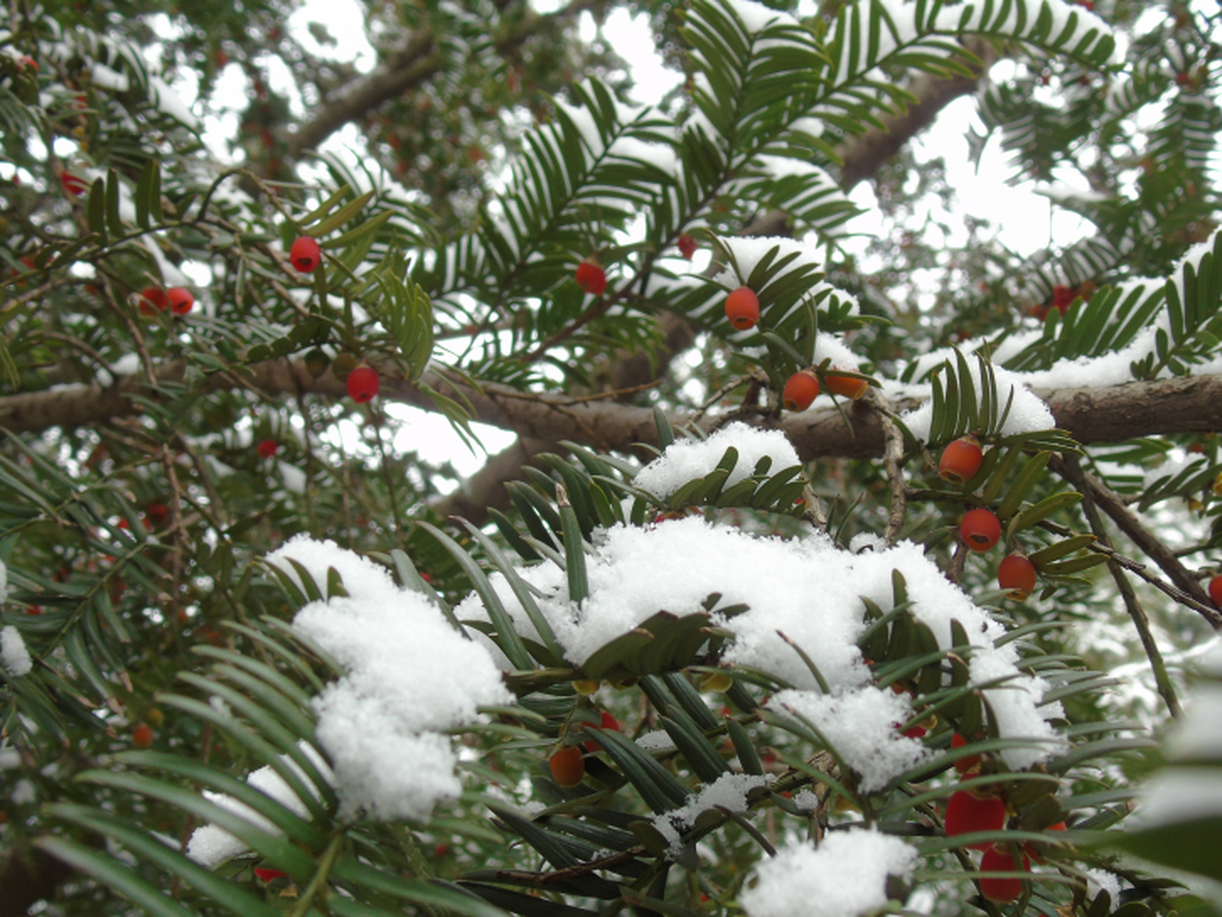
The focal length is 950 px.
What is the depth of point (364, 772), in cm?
13.8
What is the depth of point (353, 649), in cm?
15.4
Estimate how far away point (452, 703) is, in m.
0.15
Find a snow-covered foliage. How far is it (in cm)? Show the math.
Position in the image: (390, 685)
Edge pixels: (343, 550), (430, 813)
Size in the image = sqrt((430 - 343)^2 + (813 - 550)^2) = 277 px
Real size ≈ 4.3 cm
Depth = focal length * real size / size in the image = 950 * 4.3 / 277 = 14.7 cm
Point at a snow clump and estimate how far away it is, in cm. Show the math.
Position in the image: (774, 607)
Edge pixels: (491, 577), (1047, 683)
Size in the image = sqrt((1047 - 491)^2 + (683 - 577)^2) = 566 px
Real size ≈ 10.4 cm
Depth = focal length * real size / size in the image = 950 * 10.4 / 566 = 17.5 cm
